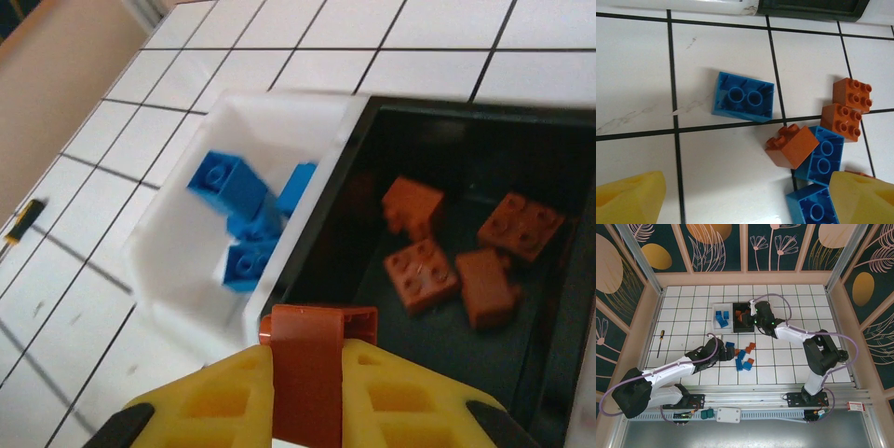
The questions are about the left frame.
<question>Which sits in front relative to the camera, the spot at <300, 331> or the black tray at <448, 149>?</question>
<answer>the spot at <300, 331></answer>
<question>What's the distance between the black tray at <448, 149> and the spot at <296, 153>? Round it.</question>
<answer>12 centimetres</answer>
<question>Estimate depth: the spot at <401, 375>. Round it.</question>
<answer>7 centimetres</answer>
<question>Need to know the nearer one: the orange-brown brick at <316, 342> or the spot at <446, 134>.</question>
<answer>the orange-brown brick at <316, 342></answer>
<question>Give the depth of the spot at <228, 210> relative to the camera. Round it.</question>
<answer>25 centimetres</answer>
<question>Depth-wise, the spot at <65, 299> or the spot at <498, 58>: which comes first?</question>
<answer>the spot at <498, 58></answer>
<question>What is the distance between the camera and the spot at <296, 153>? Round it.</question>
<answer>29 centimetres</answer>
